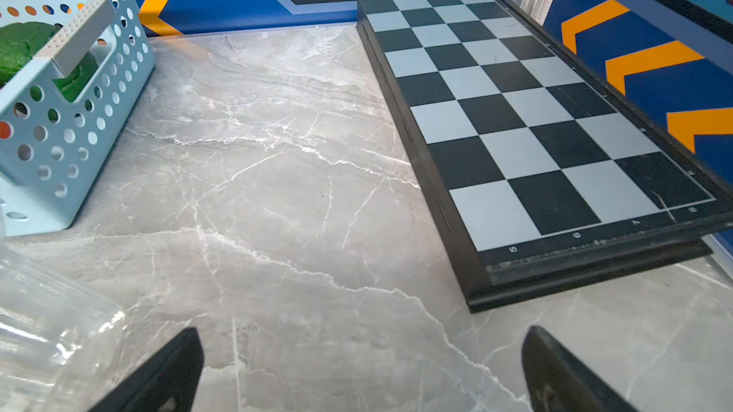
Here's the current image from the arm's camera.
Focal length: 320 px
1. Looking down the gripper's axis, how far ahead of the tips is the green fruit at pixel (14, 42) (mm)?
About 184 millimetres.
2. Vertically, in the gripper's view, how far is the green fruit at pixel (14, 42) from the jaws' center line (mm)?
Moving 55 millimetres up aligns it.
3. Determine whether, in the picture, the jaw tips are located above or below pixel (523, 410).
In the picture, the jaw tips are above pixel (523, 410).
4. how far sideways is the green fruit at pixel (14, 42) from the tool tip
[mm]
From here, 259 millimetres to the left.
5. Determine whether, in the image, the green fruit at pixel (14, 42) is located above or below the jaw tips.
In the image, the green fruit at pixel (14, 42) is above the jaw tips.
